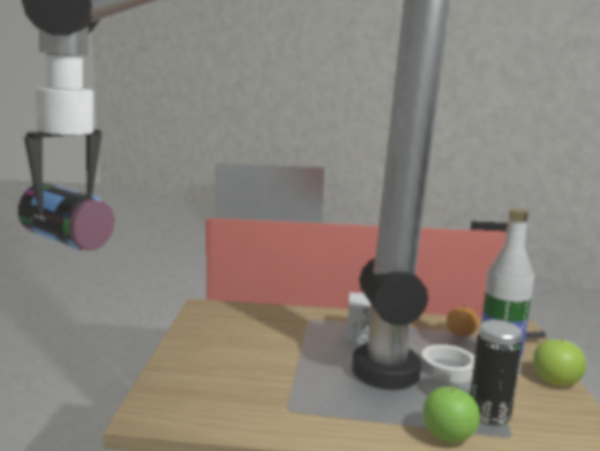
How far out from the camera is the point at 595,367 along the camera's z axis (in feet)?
8.246

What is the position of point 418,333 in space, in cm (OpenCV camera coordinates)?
(24.3, 22.6, 124.6)

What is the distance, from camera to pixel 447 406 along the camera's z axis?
2.847ft

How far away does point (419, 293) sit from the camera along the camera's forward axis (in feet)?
3.254

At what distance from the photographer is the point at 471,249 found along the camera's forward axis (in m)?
1.568

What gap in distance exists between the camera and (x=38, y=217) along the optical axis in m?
0.881

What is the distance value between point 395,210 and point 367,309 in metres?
0.282

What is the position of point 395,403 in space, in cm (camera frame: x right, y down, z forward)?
(15.6, 29.4, 98.7)

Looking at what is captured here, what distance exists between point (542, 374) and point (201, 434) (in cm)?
60.0

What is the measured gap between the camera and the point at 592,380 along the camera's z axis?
2.409m

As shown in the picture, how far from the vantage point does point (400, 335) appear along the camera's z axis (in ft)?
3.363

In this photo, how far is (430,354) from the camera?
44.57 inches

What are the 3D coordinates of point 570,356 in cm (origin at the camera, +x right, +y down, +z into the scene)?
(45.5, 22.3, 104.0)

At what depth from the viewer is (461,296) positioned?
5.261ft
